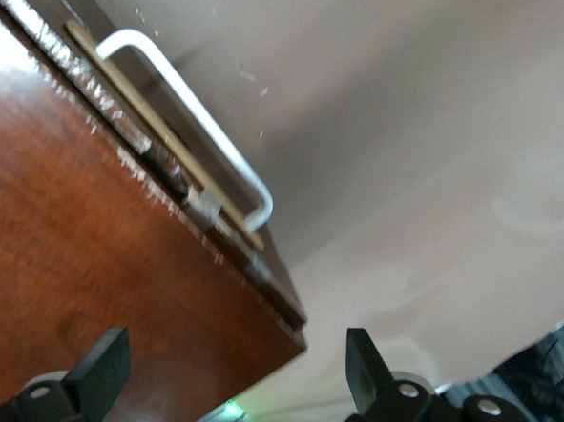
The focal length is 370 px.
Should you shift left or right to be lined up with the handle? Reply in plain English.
left
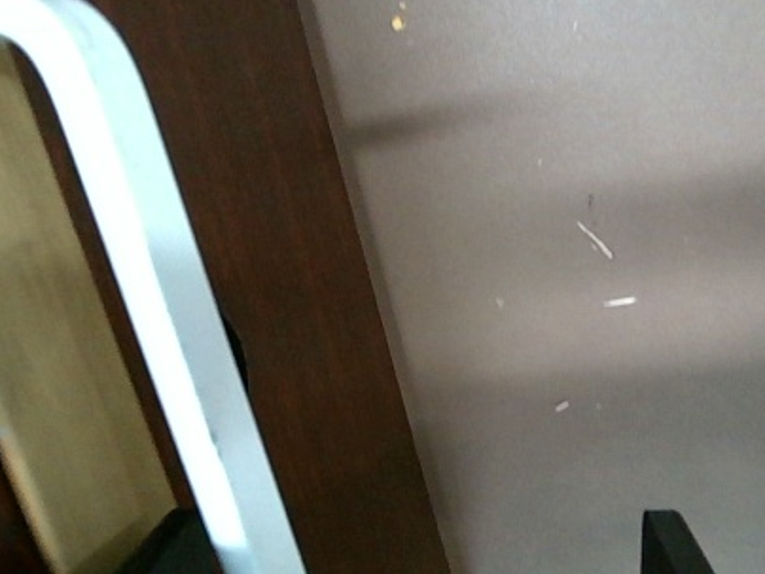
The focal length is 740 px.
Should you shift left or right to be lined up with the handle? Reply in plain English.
left
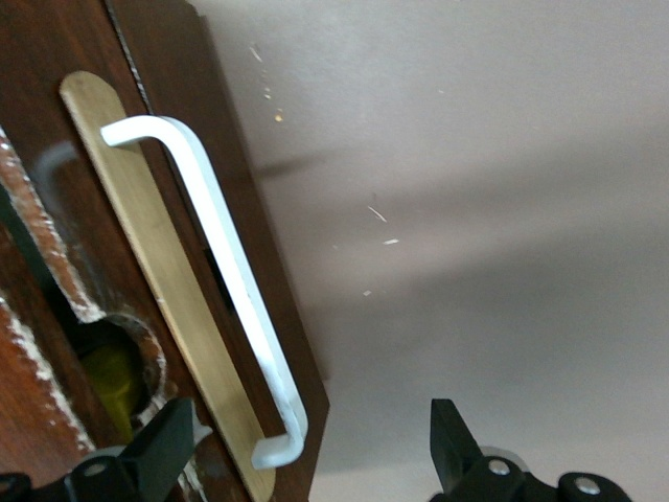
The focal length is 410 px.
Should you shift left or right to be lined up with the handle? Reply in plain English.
left
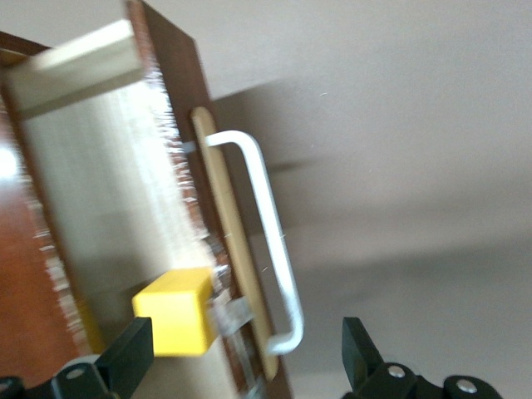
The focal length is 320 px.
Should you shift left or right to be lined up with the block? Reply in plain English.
left
